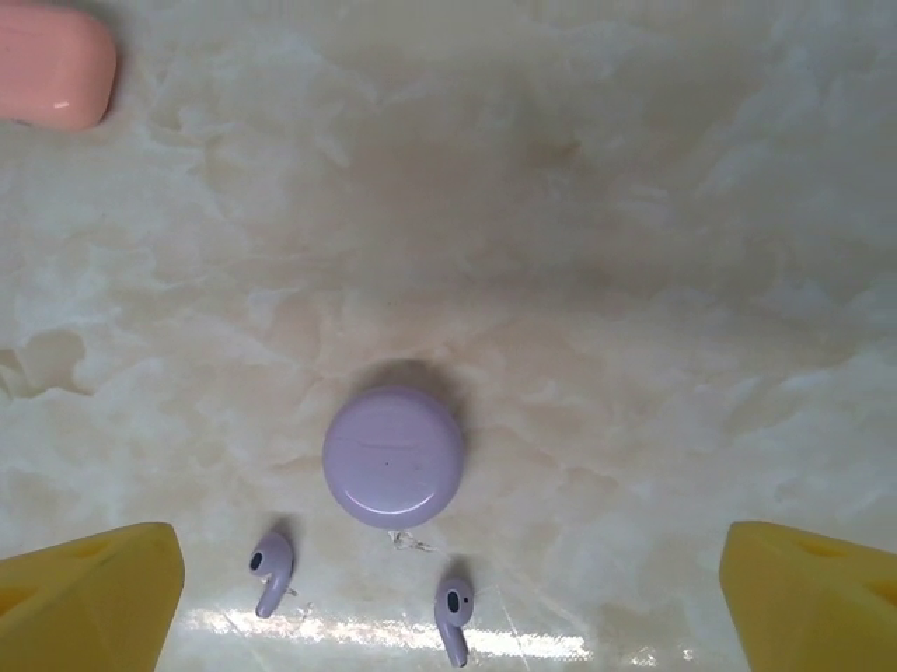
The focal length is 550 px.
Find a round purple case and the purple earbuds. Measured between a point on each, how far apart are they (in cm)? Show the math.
Round purple case: pixel (394, 457), depth ≈ 18.4 cm
Purple earbuds: pixel (269, 567), depth ≈ 19.5 cm
Gap across the image ≈ 6.2 cm
Depth gap = 19.5 - 18.4 = 1.1 cm
Straight-line distance = sqrt(gap across the image^2 + depth gap^2) = sqrt(6.2^2 + 1.1^2) = 6.3 cm
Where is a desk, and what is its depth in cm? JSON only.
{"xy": [673, 280], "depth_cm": 19.5}
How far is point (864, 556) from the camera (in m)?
0.075
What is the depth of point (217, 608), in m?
0.209
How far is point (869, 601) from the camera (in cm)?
6.5
